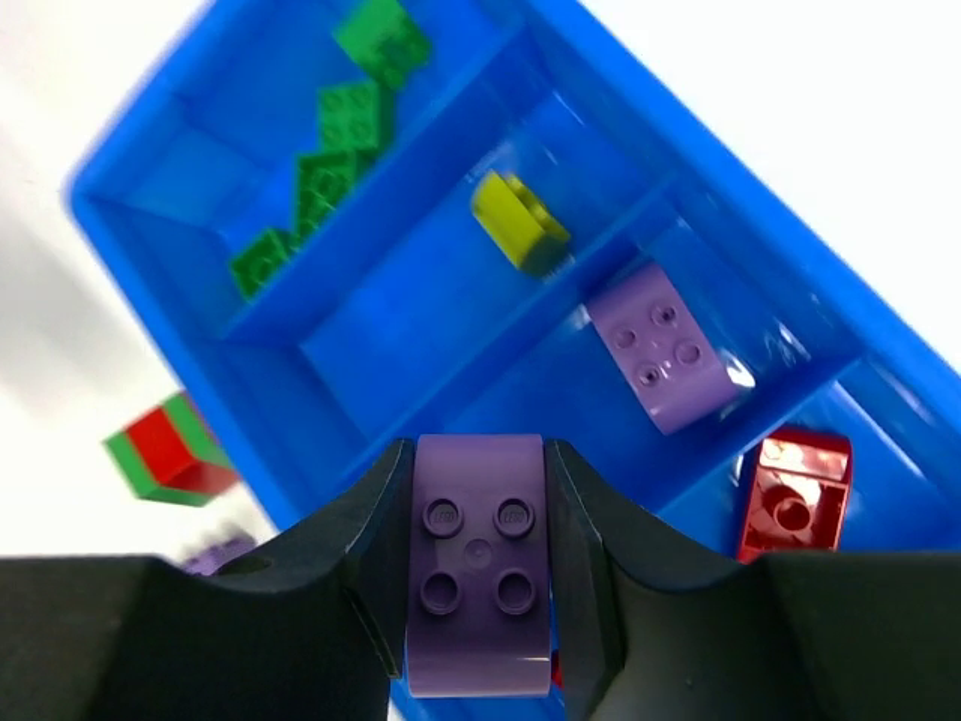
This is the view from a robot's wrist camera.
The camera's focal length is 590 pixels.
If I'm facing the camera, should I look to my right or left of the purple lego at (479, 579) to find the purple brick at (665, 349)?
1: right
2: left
2: left
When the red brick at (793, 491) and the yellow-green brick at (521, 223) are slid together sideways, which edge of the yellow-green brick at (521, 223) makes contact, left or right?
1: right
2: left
1: right
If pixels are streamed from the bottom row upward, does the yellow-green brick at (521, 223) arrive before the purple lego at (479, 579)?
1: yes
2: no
2: no
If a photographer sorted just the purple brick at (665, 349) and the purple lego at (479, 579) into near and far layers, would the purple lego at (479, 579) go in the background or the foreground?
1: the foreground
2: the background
1: the foreground
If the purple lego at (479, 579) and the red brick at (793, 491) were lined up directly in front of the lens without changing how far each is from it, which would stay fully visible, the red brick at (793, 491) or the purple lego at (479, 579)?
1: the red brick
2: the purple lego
2: the purple lego
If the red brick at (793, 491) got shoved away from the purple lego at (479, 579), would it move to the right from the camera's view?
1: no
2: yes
2: yes
